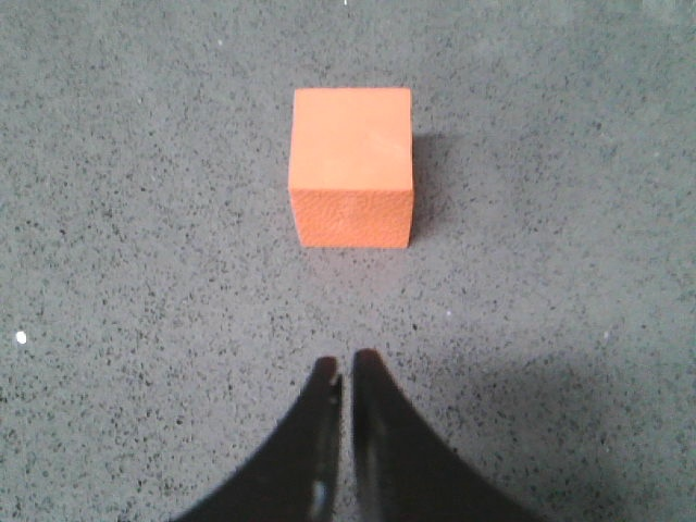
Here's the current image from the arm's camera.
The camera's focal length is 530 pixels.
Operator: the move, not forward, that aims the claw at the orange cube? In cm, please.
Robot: Left: 0.1 centimetres, up: 1.9 centimetres.
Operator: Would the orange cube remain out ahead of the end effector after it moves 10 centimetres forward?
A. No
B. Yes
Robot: B
